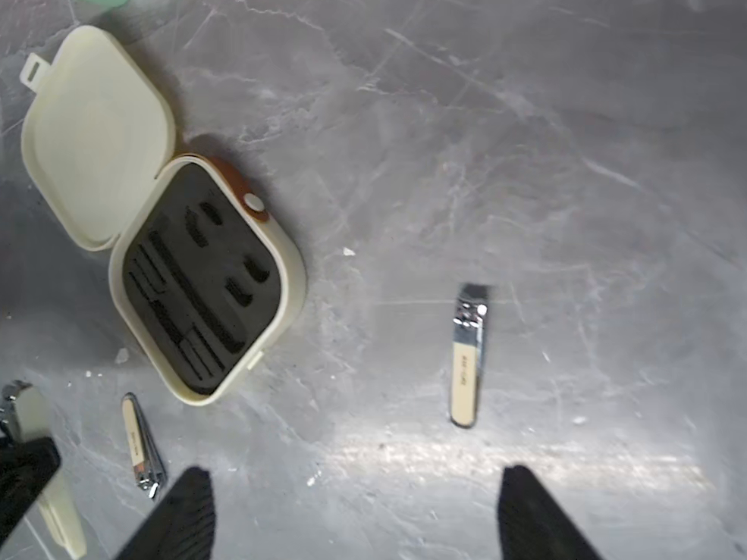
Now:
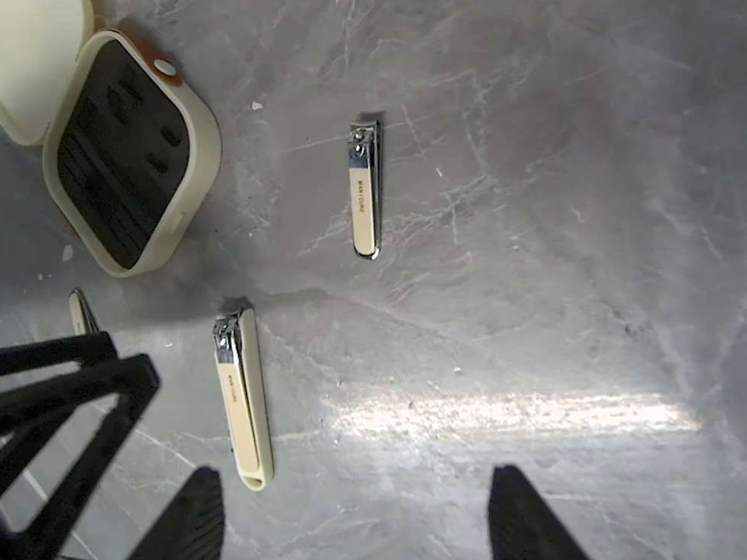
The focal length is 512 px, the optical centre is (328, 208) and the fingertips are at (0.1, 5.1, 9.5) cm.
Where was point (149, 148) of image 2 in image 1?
[228, 274]
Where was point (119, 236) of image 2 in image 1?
[189, 357]
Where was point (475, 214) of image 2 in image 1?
[582, 404]
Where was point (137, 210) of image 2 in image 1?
[211, 335]
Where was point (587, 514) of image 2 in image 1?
out of view
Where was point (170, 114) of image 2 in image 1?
[255, 248]
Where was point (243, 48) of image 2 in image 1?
[337, 192]
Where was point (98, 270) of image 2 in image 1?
[161, 385]
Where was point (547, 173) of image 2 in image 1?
[662, 381]
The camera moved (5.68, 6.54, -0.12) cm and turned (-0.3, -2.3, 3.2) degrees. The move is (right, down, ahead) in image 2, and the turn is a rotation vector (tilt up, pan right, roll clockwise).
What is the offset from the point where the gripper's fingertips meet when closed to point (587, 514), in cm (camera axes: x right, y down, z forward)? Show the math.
Same point in image 1: out of view, so can't triangulate
Estimated depth ≈ 19.1 cm
Right of the camera ≈ 9.6 cm
Down from the camera ≈ 10.7 cm
Offset = (right, down, depth) - fingertips = (9.6, 10.7, 19.1) - (0.1, 5.1, 9.5) = (9.5, 5.6, 9.6) cm
Between the fingers? no
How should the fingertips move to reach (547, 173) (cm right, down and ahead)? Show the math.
Same point in image 1: (662, 381)
Lens distortion: small, but non-square pixels can throw off triangulation
Estimated depth ≈ 19.1 cm
Right of the camera = (x - centre x) * depth / focal length = (547 - 328) * 19.1 / 512 = 8.2 cm
Down from the camera = (y - centre y) * depth / focal length = (173 - 208) * 19.1 / 512 = -1.3 cm
Offset = (right, down, depth) - fingertips = (8.2, -1.3, 19.1) - (0.1, 5.1, 9.5) = (8.1, -6.4, 9.6) cm
Between the fingers? no
